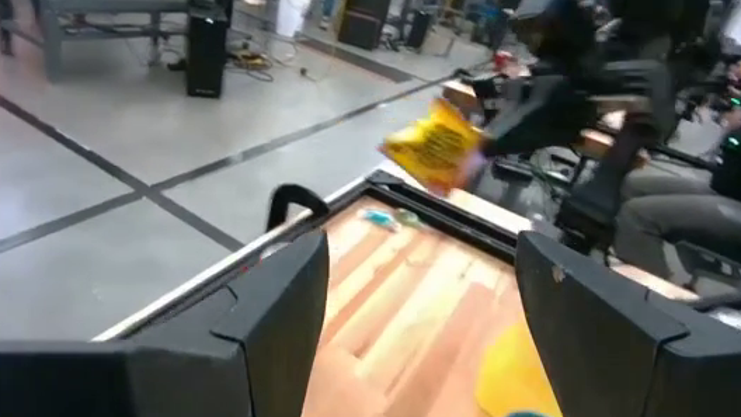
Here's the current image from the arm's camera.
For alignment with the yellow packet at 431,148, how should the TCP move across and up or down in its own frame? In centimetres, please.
right 2.0 and down 3.4
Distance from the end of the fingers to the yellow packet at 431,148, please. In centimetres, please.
20.7
